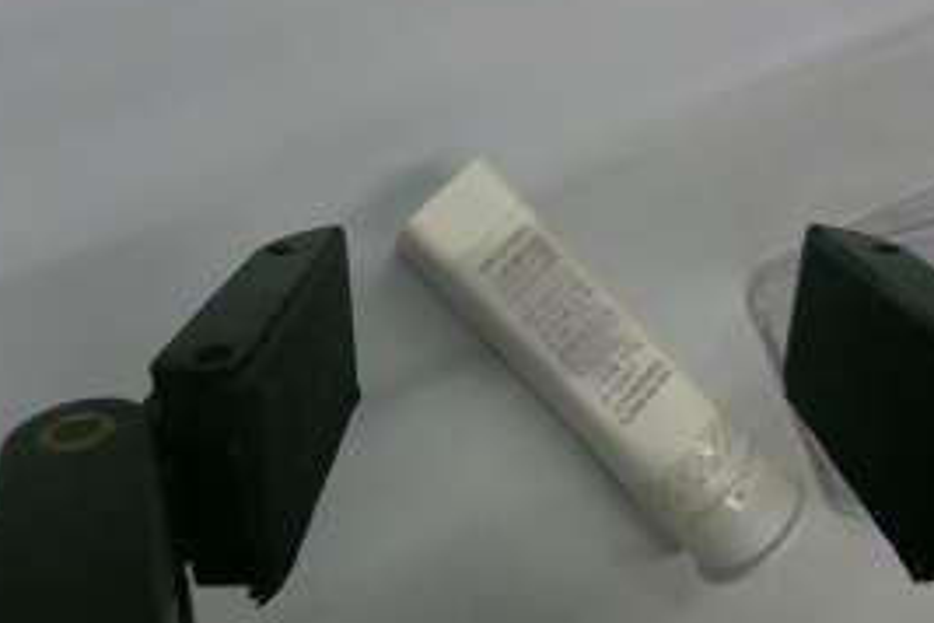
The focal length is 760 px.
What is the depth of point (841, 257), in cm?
10.0
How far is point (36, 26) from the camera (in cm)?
13.3
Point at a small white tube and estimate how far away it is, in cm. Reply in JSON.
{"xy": [596, 365], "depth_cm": 13.1}
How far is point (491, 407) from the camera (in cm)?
14.8
